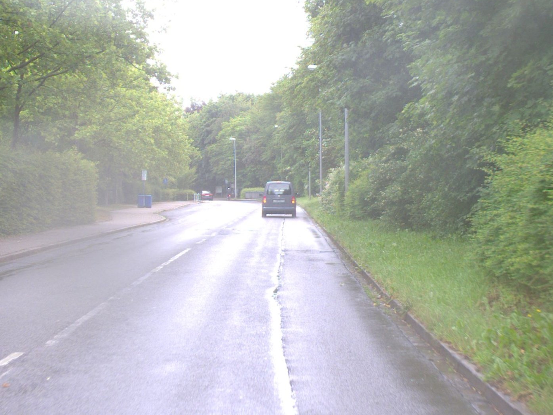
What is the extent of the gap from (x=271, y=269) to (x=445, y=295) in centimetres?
915

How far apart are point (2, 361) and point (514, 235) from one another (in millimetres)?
6456

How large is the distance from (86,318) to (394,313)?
3.62 meters

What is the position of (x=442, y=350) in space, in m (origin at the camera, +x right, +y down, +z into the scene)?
(1.54, 1.32, 12.60)

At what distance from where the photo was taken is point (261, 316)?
49.5ft

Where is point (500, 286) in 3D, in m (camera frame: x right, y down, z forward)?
(2.55, 0.90, 15.54)

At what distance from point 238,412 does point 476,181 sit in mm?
16883

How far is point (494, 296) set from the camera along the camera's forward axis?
568 inches

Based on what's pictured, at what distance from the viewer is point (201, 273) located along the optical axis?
22477 mm

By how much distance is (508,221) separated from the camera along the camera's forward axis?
15.5m

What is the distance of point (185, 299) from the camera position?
690 inches

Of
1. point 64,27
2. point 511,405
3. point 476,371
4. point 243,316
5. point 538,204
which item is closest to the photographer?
point 511,405

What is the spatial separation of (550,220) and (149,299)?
6.34 meters

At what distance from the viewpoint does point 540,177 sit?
12941 mm

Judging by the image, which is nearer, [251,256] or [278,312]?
[278,312]

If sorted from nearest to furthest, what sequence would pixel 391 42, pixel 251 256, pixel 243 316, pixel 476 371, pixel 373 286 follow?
pixel 476 371, pixel 243 316, pixel 373 286, pixel 251 256, pixel 391 42

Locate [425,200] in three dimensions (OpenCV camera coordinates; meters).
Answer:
(3.37, -0.15, 30.70)

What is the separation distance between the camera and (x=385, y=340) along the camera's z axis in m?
13.1

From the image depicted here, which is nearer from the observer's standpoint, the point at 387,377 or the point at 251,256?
the point at 387,377

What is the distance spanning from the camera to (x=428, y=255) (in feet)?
68.4

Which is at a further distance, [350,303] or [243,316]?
[350,303]

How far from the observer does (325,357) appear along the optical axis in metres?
11.8

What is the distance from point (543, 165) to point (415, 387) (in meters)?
5.10
